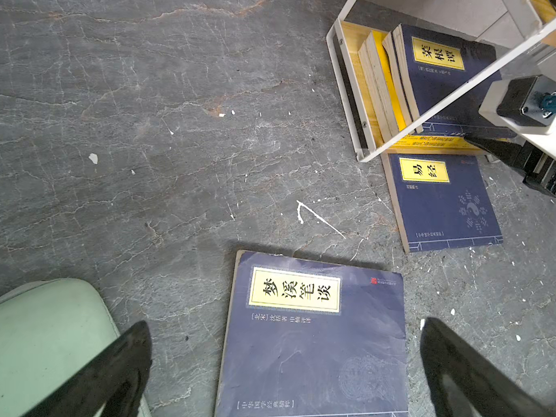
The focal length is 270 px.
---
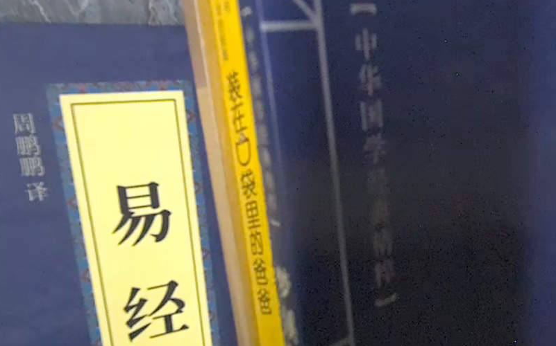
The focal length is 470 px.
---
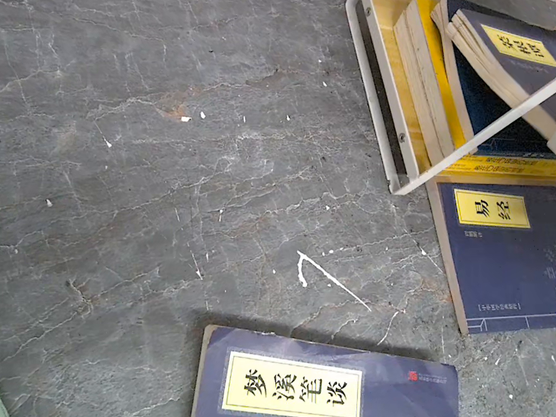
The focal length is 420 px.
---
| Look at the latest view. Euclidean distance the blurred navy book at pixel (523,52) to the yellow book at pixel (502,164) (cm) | 9 |
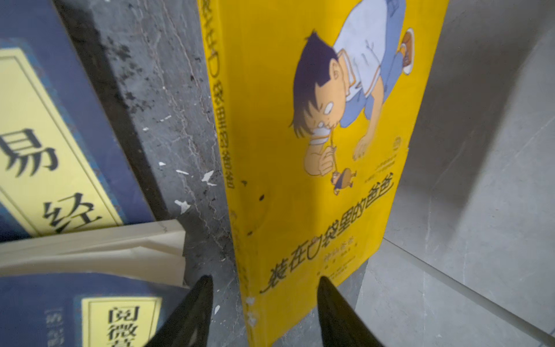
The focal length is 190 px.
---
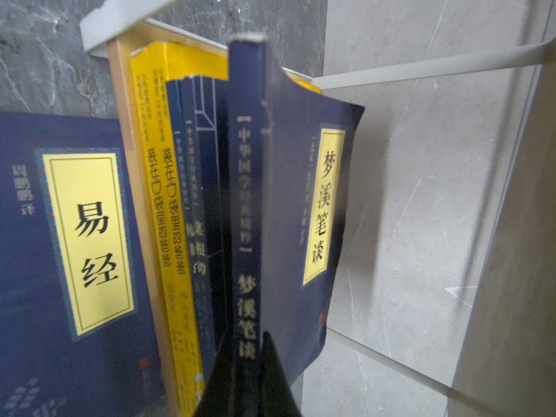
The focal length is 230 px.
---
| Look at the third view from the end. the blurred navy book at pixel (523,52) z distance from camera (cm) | 34 |
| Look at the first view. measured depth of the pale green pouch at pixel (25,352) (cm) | 17 |
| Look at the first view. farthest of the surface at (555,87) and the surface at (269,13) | surface at (269,13) |
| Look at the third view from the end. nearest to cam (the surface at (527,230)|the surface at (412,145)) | surface at (412,145) |
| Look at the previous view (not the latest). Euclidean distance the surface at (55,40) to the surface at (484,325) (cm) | 56 |
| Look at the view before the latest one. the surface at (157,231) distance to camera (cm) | 10 |
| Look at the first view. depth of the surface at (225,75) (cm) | 32 |
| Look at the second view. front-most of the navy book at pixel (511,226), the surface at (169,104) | navy book at pixel (511,226) |
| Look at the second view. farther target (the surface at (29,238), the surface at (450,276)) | surface at (29,238) |
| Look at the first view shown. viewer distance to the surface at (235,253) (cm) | 27 |
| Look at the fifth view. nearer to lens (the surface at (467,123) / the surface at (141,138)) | surface at (141,138) |
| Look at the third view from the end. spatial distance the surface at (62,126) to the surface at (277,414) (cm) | 22 |
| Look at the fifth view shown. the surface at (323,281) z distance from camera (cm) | 18 |
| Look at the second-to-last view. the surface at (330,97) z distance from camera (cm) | 9 |
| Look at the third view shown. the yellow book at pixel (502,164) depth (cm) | 36 |
